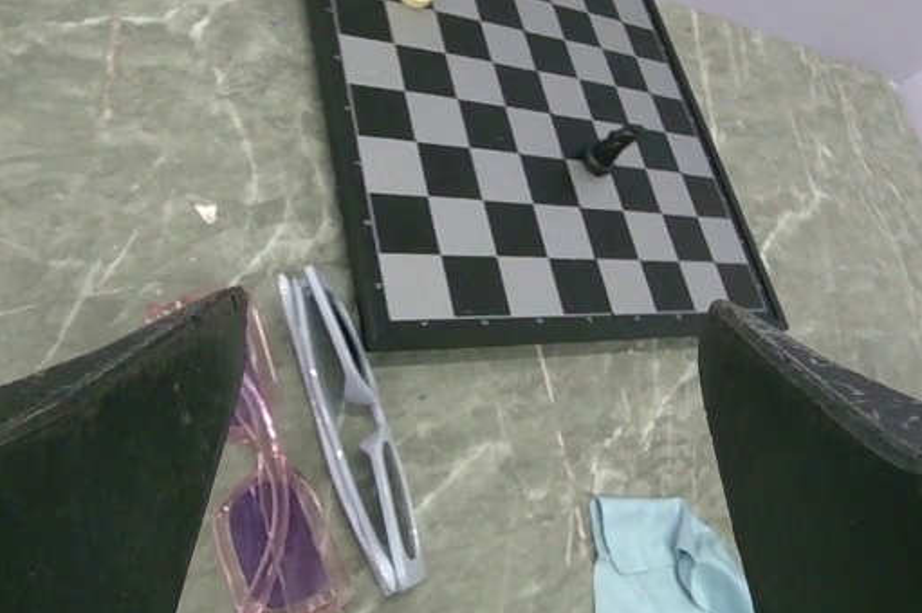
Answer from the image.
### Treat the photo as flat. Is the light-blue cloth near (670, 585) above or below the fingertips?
Below

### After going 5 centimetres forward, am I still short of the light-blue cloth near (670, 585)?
No

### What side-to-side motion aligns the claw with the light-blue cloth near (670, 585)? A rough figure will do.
Right 10 centimetres

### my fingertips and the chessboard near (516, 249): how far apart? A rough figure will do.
29 centimetres

